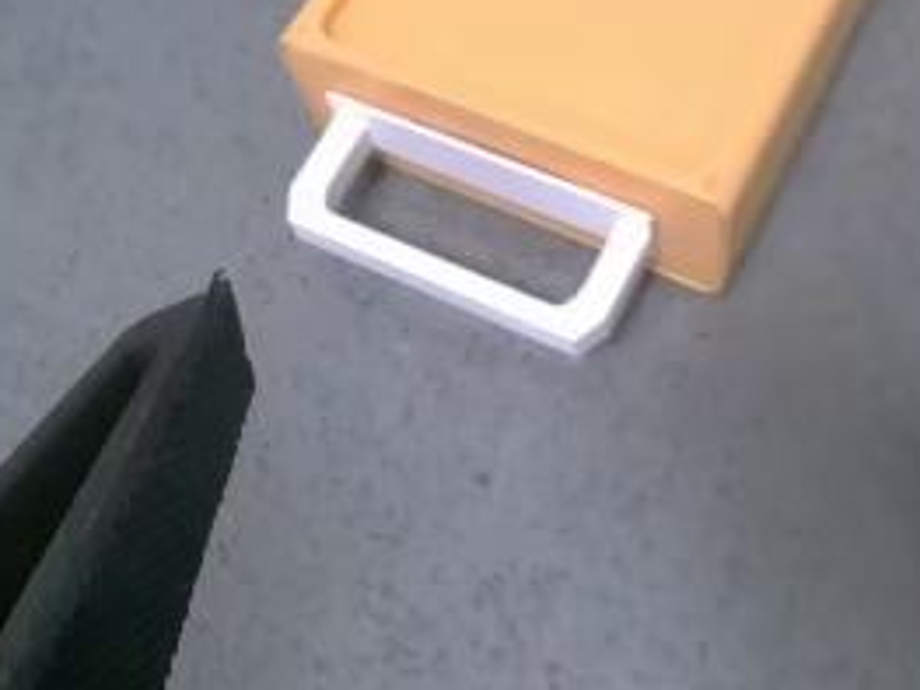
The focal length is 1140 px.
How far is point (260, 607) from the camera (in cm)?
44.8
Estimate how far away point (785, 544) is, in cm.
43.8
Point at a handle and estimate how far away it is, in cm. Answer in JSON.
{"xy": [571, 323], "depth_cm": 43.6}
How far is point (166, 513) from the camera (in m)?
0.101
